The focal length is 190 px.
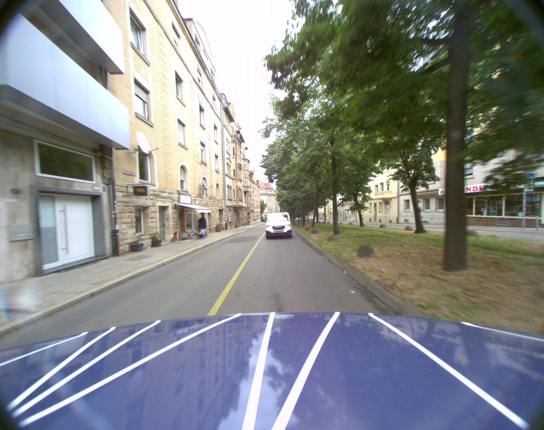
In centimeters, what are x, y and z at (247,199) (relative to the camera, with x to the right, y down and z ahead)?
(-546, -386, 4097)

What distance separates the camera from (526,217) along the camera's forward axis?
14493mm

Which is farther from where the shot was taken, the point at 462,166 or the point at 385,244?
the point at 385,244

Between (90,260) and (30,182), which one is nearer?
(30,182)

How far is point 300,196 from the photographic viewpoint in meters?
21.0

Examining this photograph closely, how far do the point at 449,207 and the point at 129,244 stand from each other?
11112mm

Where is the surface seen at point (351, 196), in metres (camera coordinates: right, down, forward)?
(6.82, -1.77, 16.55)

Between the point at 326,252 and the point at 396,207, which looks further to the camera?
the point at 396,207

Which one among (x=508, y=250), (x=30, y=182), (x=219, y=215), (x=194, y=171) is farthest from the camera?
(x=219, y=215)

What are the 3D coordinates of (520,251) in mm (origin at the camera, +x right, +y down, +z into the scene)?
(7793, 1086, 6017)

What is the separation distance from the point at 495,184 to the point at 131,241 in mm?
11921

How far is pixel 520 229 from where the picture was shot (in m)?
13.8

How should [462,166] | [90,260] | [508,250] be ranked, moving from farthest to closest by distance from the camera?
1. [90,260]
2. [508,250]
3. [462,166]

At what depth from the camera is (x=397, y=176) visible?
11792mm

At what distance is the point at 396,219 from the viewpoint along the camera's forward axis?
29.6m

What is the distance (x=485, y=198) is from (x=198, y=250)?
10.3 metres

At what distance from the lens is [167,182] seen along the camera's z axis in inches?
463

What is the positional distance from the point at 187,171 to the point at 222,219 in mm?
10421

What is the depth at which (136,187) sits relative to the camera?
9.10 metres

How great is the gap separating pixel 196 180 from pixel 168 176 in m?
4.04

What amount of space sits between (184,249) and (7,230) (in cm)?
581

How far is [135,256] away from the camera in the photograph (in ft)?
27.4

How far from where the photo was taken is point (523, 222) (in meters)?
12.7
